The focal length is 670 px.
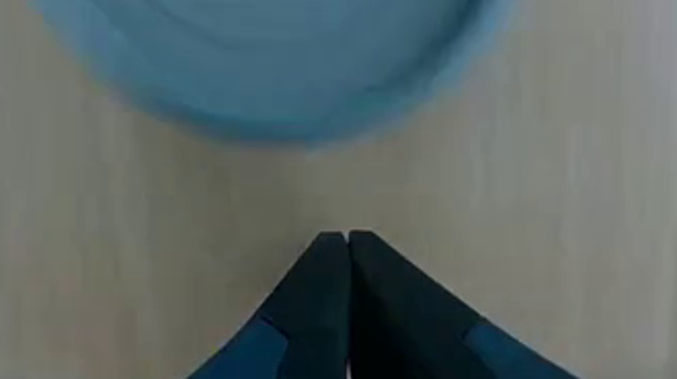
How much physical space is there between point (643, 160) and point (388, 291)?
68 mm

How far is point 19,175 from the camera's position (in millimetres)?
208

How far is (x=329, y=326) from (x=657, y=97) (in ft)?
0.284

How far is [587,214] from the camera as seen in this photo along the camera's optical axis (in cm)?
12.6

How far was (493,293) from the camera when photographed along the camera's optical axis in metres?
0.126

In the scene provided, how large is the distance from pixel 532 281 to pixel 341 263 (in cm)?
4.8

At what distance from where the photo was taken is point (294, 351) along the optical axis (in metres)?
0.066

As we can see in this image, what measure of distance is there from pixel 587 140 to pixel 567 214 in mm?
14

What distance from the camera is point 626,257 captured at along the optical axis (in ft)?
0.415

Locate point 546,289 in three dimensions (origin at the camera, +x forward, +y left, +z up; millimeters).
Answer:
(126, -37, -18)

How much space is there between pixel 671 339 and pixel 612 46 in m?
0.055

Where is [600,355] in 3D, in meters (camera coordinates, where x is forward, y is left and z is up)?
(0.127, -0.047, -0.030)

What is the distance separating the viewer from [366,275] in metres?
0.089

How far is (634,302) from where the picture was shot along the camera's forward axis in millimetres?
127

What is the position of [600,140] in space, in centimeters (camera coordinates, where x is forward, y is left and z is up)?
(12.5, -4.7, 0.9)

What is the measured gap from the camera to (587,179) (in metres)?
0.125

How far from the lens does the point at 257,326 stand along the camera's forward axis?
7.2 cm
